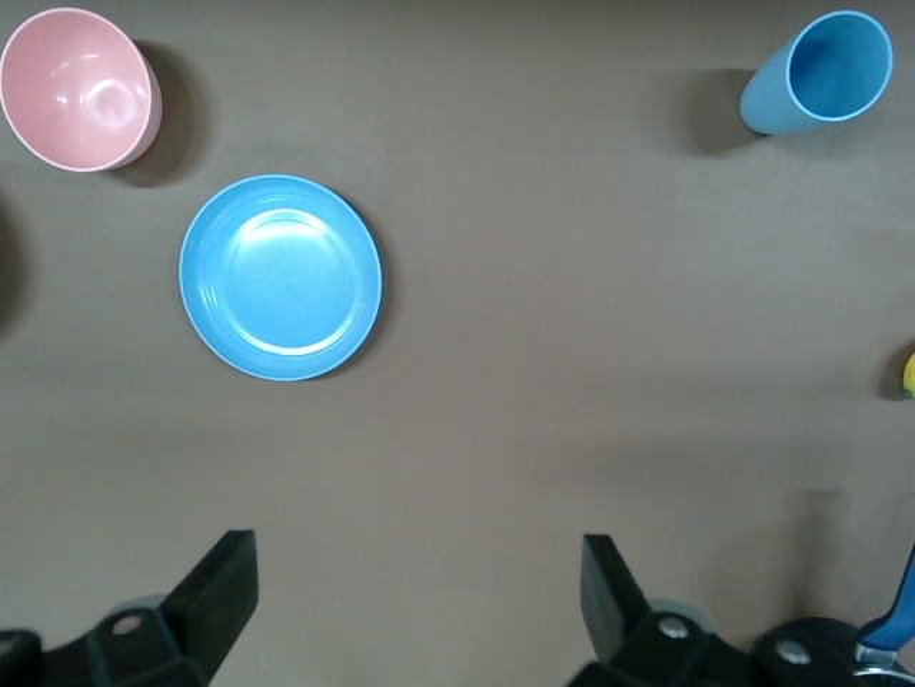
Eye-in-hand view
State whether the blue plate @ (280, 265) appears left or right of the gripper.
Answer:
left
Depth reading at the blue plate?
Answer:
around 54.4 centimetres
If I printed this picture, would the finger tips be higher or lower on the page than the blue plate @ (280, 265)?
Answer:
lower
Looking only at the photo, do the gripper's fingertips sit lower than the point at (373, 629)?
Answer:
no
